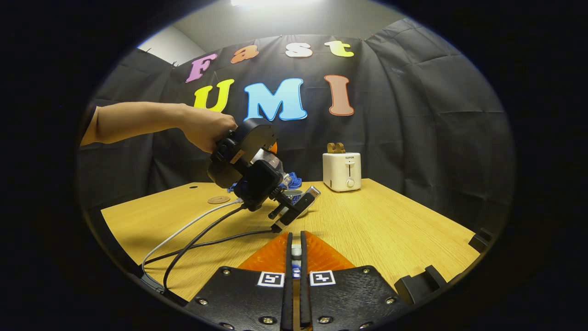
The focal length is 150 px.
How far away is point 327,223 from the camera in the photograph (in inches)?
12.11

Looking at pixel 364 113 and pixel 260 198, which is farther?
pixel 364 113

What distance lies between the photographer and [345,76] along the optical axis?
69.6 cm

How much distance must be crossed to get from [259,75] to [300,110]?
1.291 feet

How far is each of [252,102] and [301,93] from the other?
27.7 cm

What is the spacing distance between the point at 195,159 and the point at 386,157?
1134mm

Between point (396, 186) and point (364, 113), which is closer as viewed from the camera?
point (396, 186)

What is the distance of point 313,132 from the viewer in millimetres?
740

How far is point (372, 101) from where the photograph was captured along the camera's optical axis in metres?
0.688

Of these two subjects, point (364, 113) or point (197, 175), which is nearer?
point (364, 113)

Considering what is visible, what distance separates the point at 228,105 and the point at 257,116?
21.2 cm

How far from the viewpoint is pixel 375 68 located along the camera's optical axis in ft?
2.066

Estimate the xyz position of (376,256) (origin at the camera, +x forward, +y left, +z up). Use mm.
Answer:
(162, -126, -154)

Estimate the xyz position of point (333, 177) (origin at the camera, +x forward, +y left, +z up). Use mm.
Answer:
(549, -150, -35)

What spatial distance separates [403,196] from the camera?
1.304ft

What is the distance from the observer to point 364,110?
722mm

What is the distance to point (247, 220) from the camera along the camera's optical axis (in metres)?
0.337
